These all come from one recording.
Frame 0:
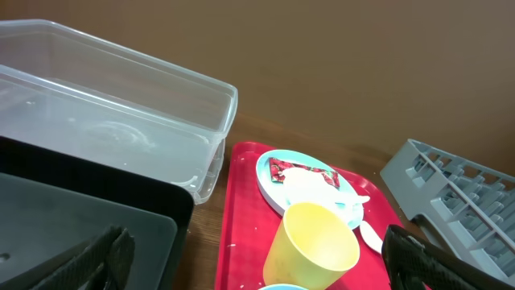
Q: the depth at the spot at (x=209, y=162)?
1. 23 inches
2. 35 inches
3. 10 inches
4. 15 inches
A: 4. 15 inches
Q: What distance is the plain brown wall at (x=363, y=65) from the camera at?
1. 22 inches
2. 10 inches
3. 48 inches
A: 1. 22 inches
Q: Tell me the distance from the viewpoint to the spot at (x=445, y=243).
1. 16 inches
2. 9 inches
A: 1. 16 inches
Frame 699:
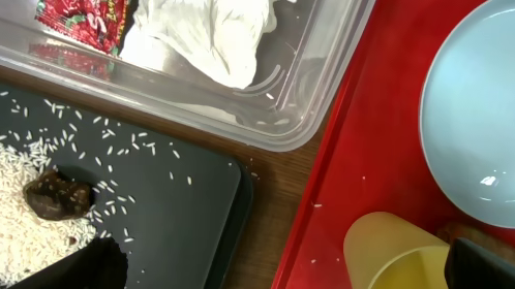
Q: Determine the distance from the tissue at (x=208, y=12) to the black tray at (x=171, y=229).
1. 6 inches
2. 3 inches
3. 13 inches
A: 1. 6 inches
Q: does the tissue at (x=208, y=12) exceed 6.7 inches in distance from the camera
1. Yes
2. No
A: 1. Yes
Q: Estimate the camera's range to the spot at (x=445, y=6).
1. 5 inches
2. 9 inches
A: 2. 9 inches
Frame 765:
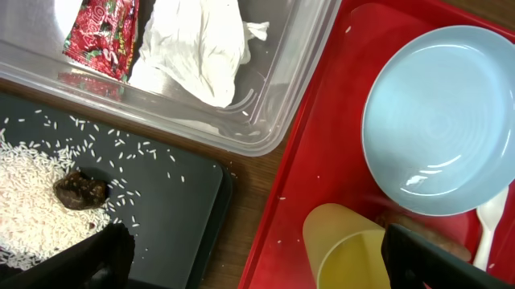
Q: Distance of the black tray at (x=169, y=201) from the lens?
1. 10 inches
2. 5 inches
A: 1. 10 inches
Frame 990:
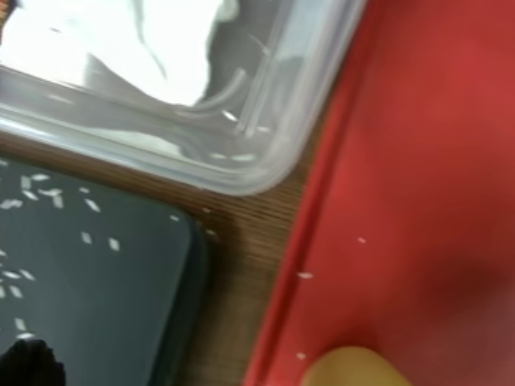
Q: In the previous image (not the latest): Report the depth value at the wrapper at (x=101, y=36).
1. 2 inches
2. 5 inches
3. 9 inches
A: 3. 9 inches
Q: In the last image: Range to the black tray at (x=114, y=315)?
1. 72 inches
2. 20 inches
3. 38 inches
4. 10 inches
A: 4. 10 inches
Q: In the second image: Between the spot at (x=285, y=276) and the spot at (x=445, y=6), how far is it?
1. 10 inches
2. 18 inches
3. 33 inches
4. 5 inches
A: 1. 10 inches
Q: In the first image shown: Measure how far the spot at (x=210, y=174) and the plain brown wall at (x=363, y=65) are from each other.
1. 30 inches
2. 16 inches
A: 2. 16 inches
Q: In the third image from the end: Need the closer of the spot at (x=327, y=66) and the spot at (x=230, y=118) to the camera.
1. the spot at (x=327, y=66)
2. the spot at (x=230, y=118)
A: 1. the spot at (x=327, y=66)
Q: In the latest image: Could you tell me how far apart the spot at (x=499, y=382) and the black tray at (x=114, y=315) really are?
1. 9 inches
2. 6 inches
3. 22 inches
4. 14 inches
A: 1. 9 inches
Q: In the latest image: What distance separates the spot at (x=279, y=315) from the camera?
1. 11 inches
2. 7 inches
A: 1. 11 inches
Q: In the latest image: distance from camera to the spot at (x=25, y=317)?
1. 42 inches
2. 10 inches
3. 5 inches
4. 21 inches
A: 2. 10 inches
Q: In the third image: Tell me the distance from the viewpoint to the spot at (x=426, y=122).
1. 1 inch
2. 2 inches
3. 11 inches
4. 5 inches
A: 3. 11 inches
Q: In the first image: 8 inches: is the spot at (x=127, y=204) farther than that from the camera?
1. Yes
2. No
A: 1. Yes
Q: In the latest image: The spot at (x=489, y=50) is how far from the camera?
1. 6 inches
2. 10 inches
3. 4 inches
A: 2. 10 inches
